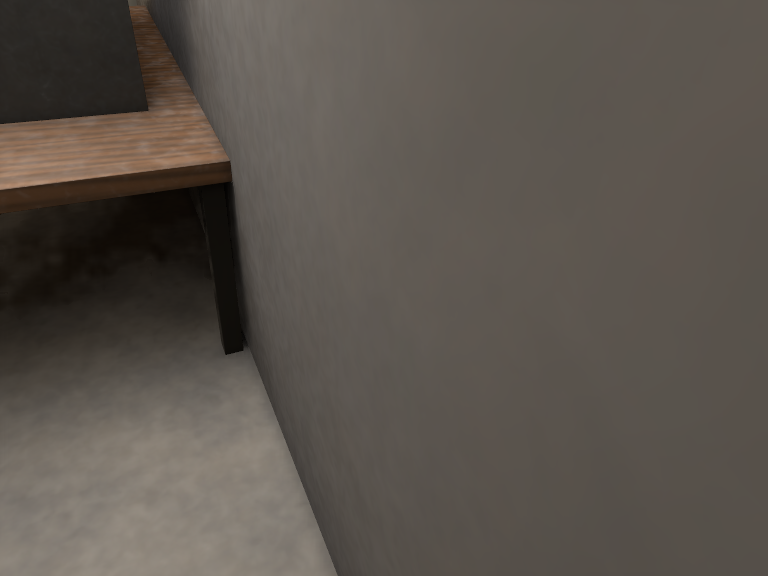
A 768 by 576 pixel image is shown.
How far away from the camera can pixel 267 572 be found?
4.310ft

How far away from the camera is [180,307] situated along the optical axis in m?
2.04

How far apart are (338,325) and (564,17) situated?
0.62 metres

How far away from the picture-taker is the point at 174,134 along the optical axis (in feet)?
5.15

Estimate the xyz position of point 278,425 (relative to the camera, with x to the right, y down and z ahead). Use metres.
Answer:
(-0.304, 0.396, 1.648)

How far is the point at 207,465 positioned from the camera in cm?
152.9

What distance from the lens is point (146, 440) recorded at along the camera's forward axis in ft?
5.18

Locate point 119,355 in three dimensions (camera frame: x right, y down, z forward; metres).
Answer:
(-0.846, 0.216, 1.830)

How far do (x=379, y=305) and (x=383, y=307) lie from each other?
0.01m

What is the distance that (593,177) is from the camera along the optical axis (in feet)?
1.10

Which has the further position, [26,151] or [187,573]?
[26,151]

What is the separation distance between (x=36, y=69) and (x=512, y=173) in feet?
5.19

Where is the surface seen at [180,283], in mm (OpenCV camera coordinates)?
(-763, -17, 2145)

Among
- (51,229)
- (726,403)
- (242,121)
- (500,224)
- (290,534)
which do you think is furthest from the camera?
(51,229)

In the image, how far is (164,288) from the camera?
2.12 m

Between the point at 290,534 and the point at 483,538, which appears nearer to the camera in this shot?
the point at 483,538

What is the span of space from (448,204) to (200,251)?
6.535 ft

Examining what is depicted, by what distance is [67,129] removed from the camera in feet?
5.10

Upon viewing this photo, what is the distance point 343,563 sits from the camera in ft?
4.03

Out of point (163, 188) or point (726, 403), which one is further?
point (163, 188)

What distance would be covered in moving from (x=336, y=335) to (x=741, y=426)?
26.51 inches

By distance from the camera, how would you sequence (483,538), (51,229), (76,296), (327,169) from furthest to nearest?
(51,229)
(76,296)
(327,169)
(483,538)

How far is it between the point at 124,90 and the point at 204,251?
31.65 inches
